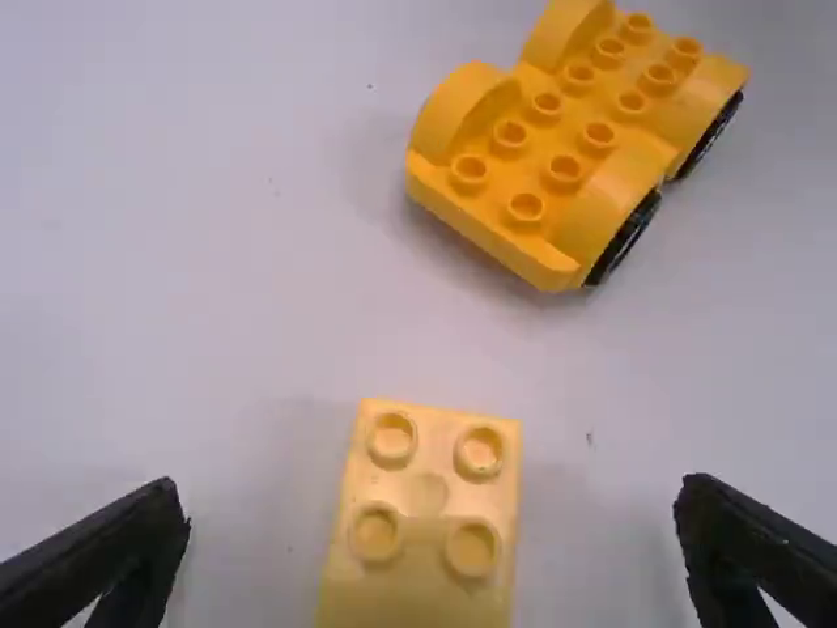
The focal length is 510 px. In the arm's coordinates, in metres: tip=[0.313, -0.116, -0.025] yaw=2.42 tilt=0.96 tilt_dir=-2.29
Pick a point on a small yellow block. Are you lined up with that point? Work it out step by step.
Small yellow block: pixel (425, 525)
Spot straight below the gripper: (432, 504)
Gap right in the picture ~ -0.001 m
Gap up in the picture ~ -0.005 m
Picture right, in the arm's axes = (cos(yaw), sin(yaw)) = (cos(2.42), sin(2.42)) = (-0.751, 0.661)
Picture up, in the arm's axes = (-sin(yaw), cos(yaw)) = (-0.661, -0.751)
Move = gap right * picture right + gap up * picture up = -0.001 * (-0.751, 0.661) + (-0.005) * (-0.661, -0.751) = (0.004, 0.003) m
Target = tip + move = (0.313, -0.116) + (0.004, 0.003) = (0.317, -0.113) m
Distance to move = sqrt(0.004**2 + 0.003**2) = 0.005 m
Lined up (within 0.02 m)? 0.005 < 0.02, so yes
